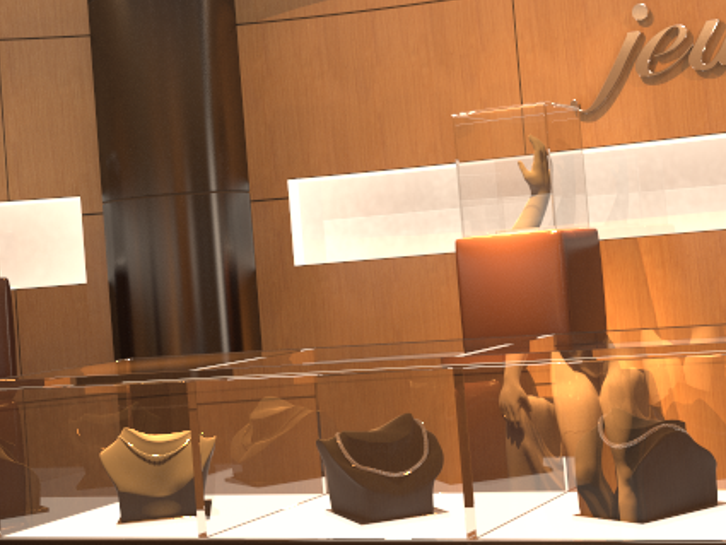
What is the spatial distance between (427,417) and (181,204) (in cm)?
311

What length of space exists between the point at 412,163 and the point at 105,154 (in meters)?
1.47

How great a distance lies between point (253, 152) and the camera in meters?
7.07

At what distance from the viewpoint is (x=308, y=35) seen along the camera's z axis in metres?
7.03

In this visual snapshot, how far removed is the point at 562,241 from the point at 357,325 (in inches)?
58.0

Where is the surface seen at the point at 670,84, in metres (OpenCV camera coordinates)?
(1.31, -0.80, 6.40)

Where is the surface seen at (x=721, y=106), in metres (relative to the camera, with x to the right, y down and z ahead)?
(1.51, -0.70, 6.30)

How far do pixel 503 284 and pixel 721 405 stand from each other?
307 cm

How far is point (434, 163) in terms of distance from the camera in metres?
6.89

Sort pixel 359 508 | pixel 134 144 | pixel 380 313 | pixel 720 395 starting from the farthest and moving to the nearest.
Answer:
pixel 380 313 → pixel 134 144 → pixel 359 508 → pixel 720 395

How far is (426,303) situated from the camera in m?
6.92

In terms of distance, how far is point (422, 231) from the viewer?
693 cm

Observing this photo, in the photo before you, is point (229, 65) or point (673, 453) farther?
point (229, 65)

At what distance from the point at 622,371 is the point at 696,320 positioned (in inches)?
141

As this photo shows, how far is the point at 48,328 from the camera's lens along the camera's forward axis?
7.00 m

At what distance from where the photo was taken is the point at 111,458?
3504mm

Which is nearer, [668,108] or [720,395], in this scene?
[720,395]

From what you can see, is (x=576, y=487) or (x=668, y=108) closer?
(x=576, y=487)

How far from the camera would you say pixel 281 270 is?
7.06 metres

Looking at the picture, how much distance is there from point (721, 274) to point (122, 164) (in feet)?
8.29

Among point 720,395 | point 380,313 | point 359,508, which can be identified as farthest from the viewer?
point 380,313

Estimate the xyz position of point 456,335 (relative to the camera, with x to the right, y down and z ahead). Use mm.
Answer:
(427, 284, 6879)

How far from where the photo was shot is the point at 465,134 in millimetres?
6008
